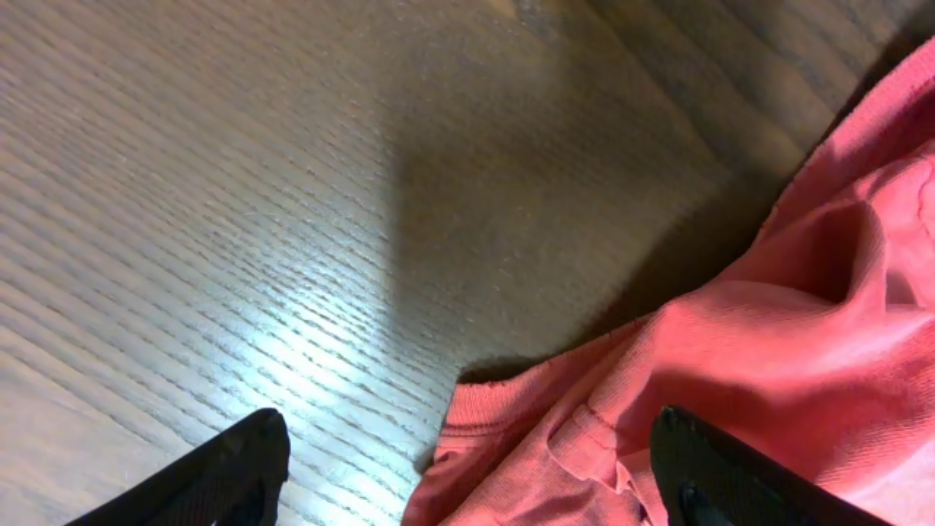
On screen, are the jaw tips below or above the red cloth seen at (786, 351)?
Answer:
The jaw tips appear below the red cloth seen at (786, 351) in the image.
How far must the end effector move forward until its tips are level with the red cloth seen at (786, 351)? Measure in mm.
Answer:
42 millimeters ahead.
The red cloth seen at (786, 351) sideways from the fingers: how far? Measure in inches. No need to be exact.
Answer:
About 4 inches to the right.
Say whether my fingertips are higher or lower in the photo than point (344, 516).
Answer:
The fingertips are higher in the photo.
